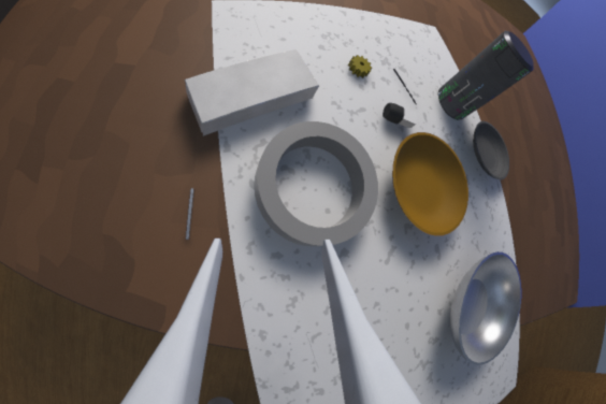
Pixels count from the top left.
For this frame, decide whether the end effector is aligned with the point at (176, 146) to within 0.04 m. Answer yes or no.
No
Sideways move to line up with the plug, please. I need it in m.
Right 0.13 m
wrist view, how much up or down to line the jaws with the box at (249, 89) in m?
Up 0.06 m
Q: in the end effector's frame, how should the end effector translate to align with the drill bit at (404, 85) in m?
Right 0.16 m, then up 0.06 m
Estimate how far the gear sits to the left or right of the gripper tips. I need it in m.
Right 0.10 m
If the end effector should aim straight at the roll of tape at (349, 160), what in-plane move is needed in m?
Right 0.07 m, then up 0.00 m
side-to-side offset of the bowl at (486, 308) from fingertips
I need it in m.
Right 0.25 m
